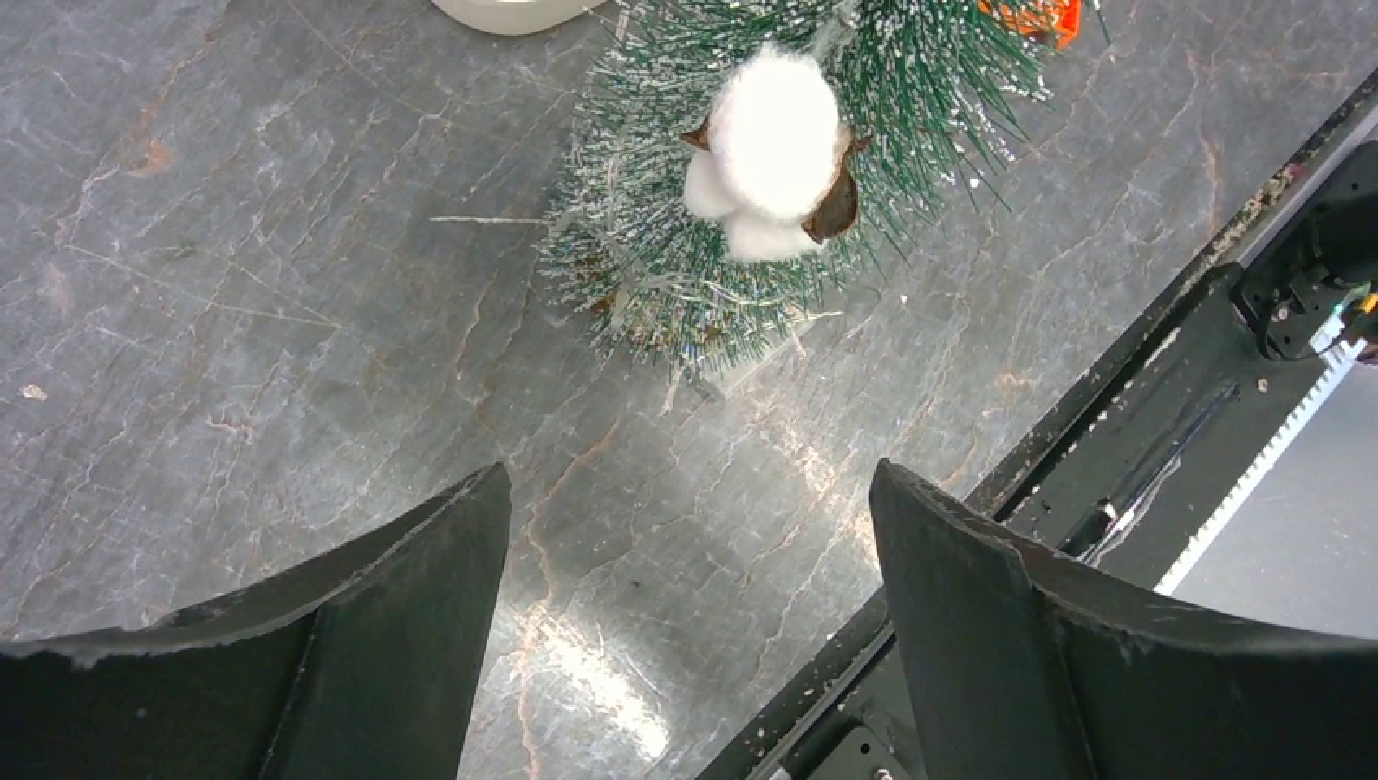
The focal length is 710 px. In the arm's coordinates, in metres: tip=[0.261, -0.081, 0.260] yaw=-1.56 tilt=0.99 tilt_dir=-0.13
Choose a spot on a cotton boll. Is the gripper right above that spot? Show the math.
Cotton boll: pixel (706, 202)
Going straight down, the gripper lands at: (601, 468)
Gap right in the image ≈ 0.006 m
Gap up in the image ≈ 0.066 m
Image right, in the arm's axes = (cos(yaw), sin(yaw)) = (cos(-1.56), sin(-1.56)) = (0.011, -1.000)
Image up, in the arm's axes = (-sin(yaw), cos(yaw)) = (1.000, 0.011)
Move = gap right × image right + gap up × image up = 0.006 × (0.011, -1.000) + 0.066 × (1.000, 0.011) = (0.066, -0.005) m
Target = tip + move = (0.261, -0.081) + (0.066, -0.005) = (0.327, -0.086) m
Distance to move = √(0.066² + (-0.005)²) = 0.066 m
Lined up (within 0.02 m)? 0.066 ≥ 0.02, so no
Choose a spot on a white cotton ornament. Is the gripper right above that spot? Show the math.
White cotton ornament: pixel (772, 121)
Going straight down, the gripper lands at: (601, 468)
Gap right in the image ≈ 0.013 m
Gap up in the image ≈ 0.073 m
Image right, in the arm's axes = (cos(yaw), sin(yaw)) = (cos(-1.56), sin(-1.56)) = (0.011, -1.000)
Image up, in the arm's axes = (-sin(yaw), cos(yaw)) = (1.000, 0.011)
Move = gap right × image right + gap up × image up = 0.013 × (0.011, -1.000) + 0.073 × (1.000, 0.011) = (0.073, -0.012) m
Target = tip + move = (0.261, -0.081) + (0.073, -0.012) = (0.334, -0.093) m
Distance to move = √(0.073² + (-0.012)²) = 0.074 m
Lined up (within 0.02 m)? 0.074 ≥ 0.02, so no
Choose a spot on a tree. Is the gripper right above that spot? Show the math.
Tree: pixel (925, 64)
Going straight down, the gripper lands at: (601, 468)
Gap right in the image ≈ 0.057 m
Gap up in the image ≈ 0.099 m
Image right, in the arm's axes = (cos(yaw), sin(yaw)) = (cos(-1.56), sin(-1.56)) = (0.011, -1.000)
Image up, in the arm's axes = (-sin(yaw), cos(yaw)) = (1.000, 0.011)
Move = gap right × image right + gap up × image up = 0.057 × (0.011, -1.000) + 0.099 × (1.000, 0.011) = (0.100, -0.056) m
Target = tip + move = (0.261, -0.081) + (0.100, -0.056) = (0.361, -0.137) m
Distance to move = √(0.100² + (-0.056)²) = 0.115 m
Lined up (within 0.02 m)? 0.115 ≥ 0.02, so no
